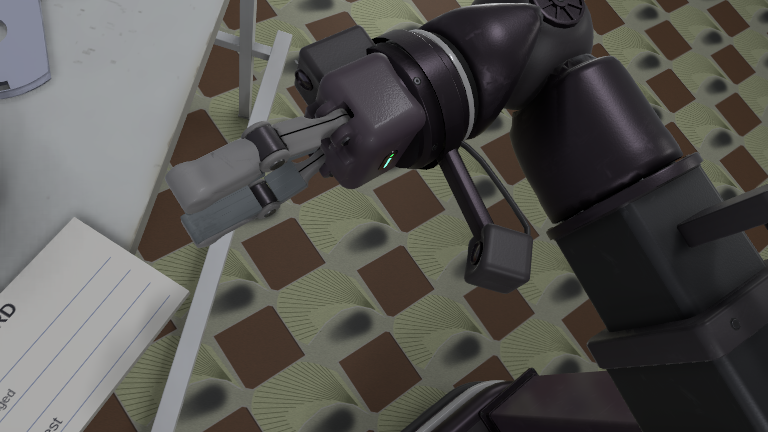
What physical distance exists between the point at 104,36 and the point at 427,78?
0.770 ft

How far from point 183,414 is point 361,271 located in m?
0.478

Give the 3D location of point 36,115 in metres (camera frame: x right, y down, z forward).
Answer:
(-0.208, -0.060, 0.306)

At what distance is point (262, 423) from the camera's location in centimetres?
105.6

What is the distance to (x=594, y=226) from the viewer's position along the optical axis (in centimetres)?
25.4

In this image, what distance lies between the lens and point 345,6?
57.44 inches

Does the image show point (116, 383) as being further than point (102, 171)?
No

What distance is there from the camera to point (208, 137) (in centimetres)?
122.5

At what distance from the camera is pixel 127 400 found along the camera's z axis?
1.006 metres

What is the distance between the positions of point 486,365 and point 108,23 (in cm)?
109.6

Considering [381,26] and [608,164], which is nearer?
[608,164]

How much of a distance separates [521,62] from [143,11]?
259 mm

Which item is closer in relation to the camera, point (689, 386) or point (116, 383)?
point (689, 386)

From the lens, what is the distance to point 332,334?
1152 mm

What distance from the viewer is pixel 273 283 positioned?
3.785 ft

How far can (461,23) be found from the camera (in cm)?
24.2

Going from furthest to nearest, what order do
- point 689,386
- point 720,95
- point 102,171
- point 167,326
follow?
point 720,95
point 167,326
point 102,171
point 689,386

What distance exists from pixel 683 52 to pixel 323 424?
5.565 ft

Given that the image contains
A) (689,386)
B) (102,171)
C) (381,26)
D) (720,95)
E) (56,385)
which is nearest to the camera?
(689,386)

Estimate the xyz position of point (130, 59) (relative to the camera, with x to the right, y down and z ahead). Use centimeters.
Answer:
(-16.5, -10.2, 33.4)

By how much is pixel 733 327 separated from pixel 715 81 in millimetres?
1927

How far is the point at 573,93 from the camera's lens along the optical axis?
0.248m

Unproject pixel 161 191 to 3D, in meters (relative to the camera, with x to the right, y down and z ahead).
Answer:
(-0.501, -0.055, 1.154)
